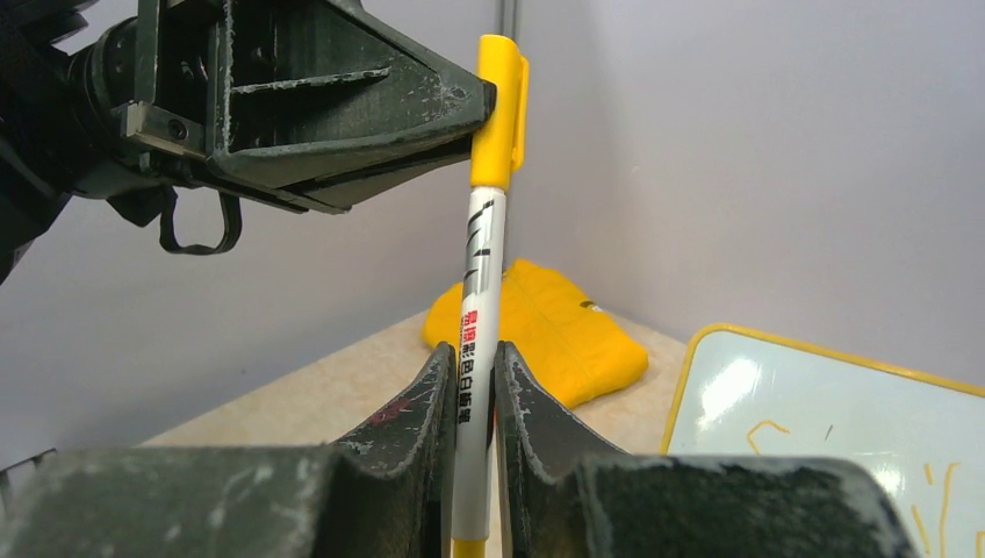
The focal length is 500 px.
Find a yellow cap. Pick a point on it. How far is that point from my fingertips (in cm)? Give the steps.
Where the fingertips would meet: at (479, 352), depth ≈ 14.9 cm
Yellow cap: at (504, 69), depth ≈ 13.6 cm
Forward = object depth - fingertip depth = 13.6 - 14.9 = -1.3 cm
Right of the fingertips ≈ 0.7 cm
Down from the fingertips ≈ -7.8 cm
Distance = √(forward² + right² + down²) = √((-1.3)² + 0.7² + (-7.8)²) = 7.9 cm
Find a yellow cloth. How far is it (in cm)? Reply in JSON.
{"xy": [586, 360], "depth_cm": 68.1}
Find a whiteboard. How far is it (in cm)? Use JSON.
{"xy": [777, 395], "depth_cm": 36.0}
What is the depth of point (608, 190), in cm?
82.6
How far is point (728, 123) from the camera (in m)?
0.670
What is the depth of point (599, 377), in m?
0.665
